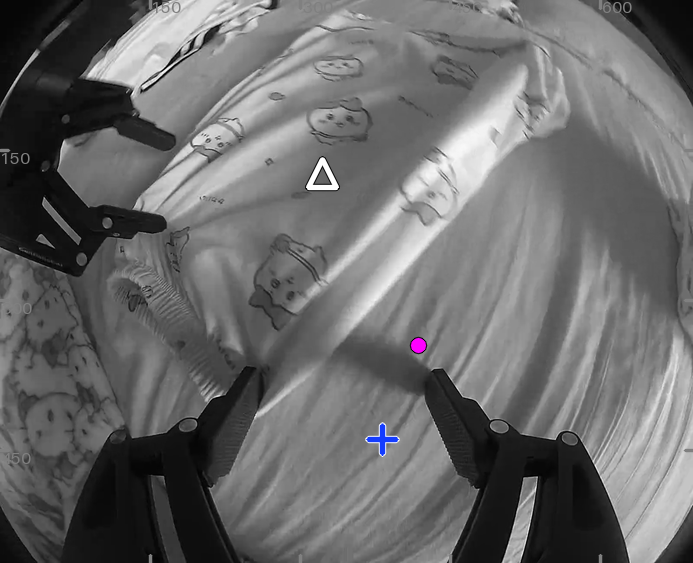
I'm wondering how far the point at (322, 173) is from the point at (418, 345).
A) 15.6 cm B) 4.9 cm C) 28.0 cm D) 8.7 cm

D

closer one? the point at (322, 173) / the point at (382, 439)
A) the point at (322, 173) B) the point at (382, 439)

B

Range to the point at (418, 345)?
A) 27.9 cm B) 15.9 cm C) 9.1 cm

C

